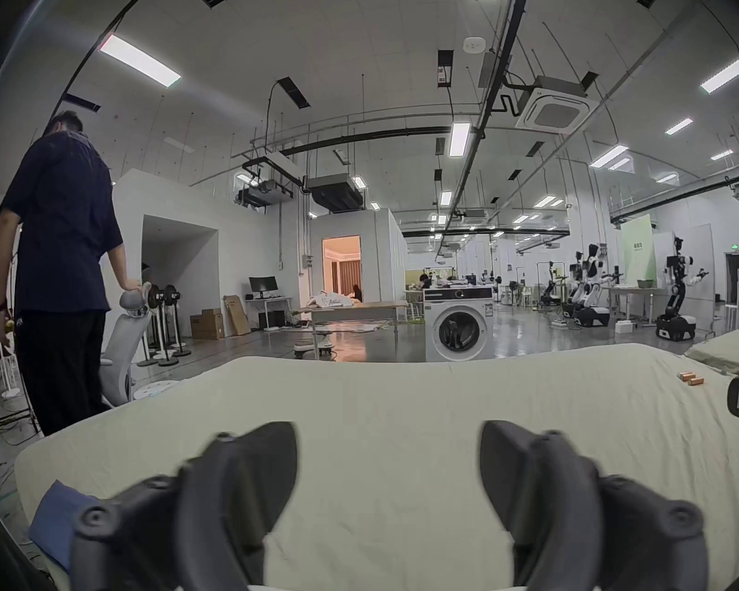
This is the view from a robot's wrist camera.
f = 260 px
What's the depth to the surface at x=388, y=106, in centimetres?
516.5cm
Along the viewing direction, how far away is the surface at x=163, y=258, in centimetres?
551.7cm
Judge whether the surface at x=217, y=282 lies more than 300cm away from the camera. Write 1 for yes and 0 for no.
1
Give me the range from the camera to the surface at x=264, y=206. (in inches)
269.4in
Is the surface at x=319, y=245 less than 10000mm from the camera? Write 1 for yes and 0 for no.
1
